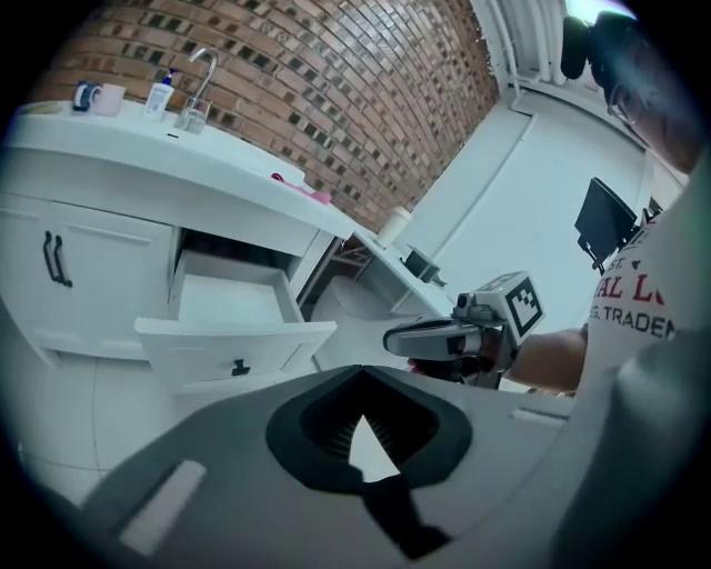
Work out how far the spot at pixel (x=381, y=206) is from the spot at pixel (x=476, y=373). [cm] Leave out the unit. 126.4
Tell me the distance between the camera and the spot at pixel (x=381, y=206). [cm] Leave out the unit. 121.6
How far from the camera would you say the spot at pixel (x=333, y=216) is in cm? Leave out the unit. 36.0
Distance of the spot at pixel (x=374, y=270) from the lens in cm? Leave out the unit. 140.4
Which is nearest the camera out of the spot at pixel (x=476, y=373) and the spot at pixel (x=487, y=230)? spot at pixel (x=476, y=373)
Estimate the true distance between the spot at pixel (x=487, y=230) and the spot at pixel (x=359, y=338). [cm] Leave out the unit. 117.2
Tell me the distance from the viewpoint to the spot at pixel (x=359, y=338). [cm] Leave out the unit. 72.1
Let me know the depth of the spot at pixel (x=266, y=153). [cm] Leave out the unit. 61.9
